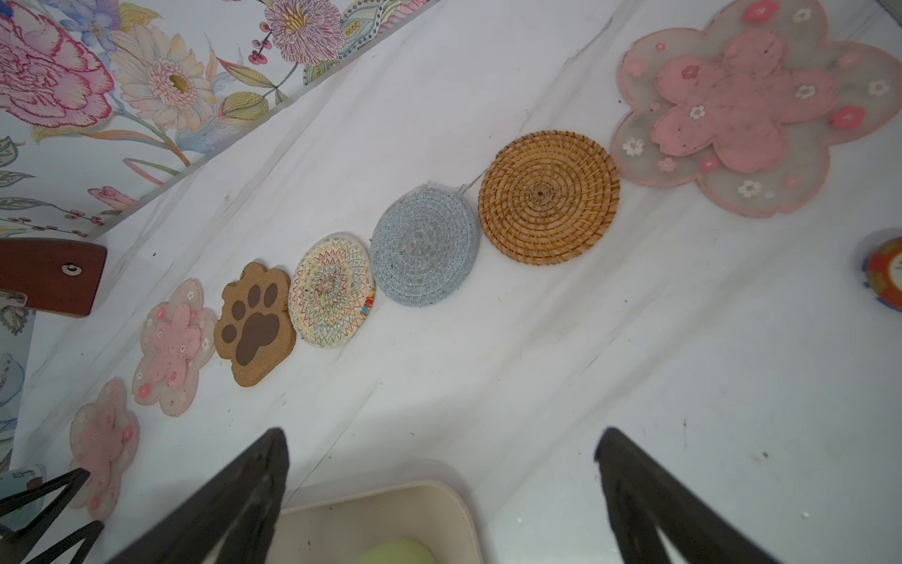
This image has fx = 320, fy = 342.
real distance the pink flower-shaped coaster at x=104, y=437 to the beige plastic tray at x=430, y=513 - 47.3 cm
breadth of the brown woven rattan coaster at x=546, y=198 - 10.6 cm
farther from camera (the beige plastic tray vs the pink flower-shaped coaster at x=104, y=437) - The pink flower-shaped coaster
